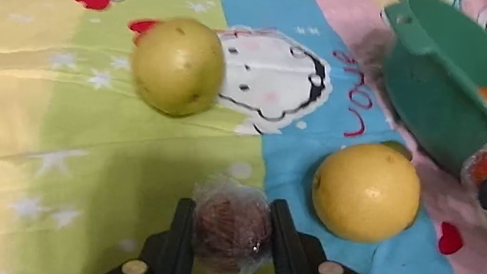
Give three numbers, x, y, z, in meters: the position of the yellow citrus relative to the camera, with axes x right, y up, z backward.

[0.057, -0.028, -0.131]

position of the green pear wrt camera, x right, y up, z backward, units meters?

[-0.030, 0.032, -0.161]

